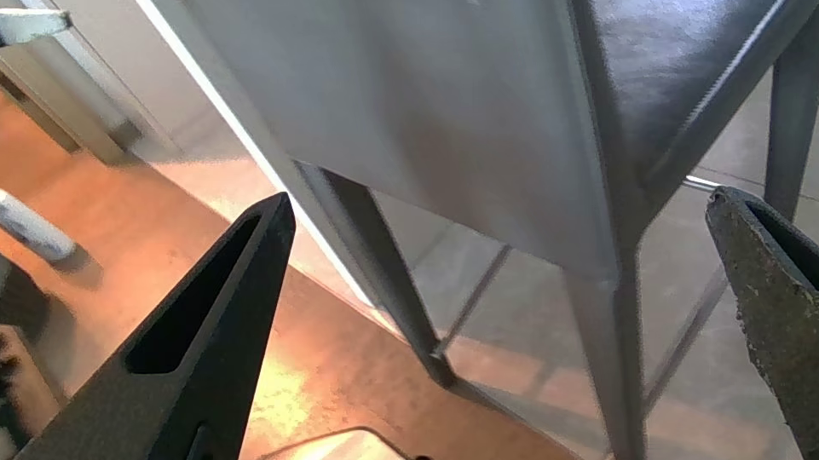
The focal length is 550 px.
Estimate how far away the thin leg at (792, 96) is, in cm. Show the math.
Actual size ~ 5.0 cm
Opposite edges: (772, 92), (818, 102)
Size in pixels = sqrt((818 - 772)**2 + (102 - 92)**2) = 47 px
Distance = focal length * actual size / size in pixels = 550 * 5.0 / 47 = 58.5 cm
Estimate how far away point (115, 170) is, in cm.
173.0
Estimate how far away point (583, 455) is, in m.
0.780
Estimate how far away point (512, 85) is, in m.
0.251
